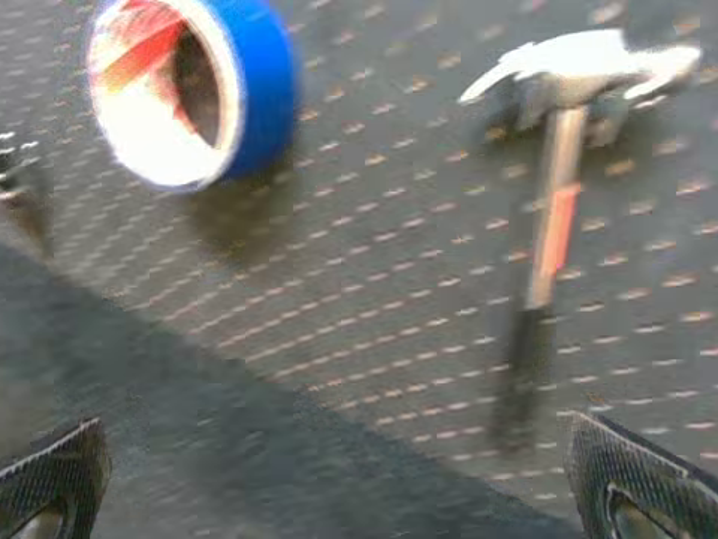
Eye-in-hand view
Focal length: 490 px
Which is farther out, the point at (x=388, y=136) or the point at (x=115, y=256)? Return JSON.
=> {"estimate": "point at (x=115, y=256)"}
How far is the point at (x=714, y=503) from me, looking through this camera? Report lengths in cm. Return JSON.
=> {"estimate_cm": 6.8}
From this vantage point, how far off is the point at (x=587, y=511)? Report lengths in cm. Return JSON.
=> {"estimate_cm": 9.3}
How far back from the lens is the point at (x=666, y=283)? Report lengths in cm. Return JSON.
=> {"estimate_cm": 20.4}
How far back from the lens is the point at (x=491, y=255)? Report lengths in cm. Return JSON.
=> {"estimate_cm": 23.1}
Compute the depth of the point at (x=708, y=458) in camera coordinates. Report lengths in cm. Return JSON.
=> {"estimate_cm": 23.2}
